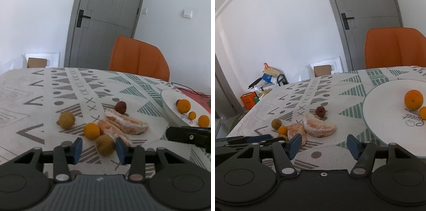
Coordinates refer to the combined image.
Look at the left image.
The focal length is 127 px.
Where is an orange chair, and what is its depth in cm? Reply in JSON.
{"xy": [138, 58], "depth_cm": 75.6}
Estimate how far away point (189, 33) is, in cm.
73.2
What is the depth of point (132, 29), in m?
1.456
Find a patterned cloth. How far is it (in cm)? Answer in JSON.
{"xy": [16, 107], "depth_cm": 20.2}
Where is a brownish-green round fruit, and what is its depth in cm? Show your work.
Location: (105, 145)
Opposite edges: (103, 134), (107, 156)
Apparent span = √((107 - 103)² + (156 - 134)²) = 22 px
Physical span ≈ 2.9 cm
Distance from the camera = focal length · physical span / apparent span = 127 · 2.9 / 22 = 16.7 cm
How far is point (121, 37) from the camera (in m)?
0.658
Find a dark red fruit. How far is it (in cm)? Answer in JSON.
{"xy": [120, 107], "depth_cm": 25.0}
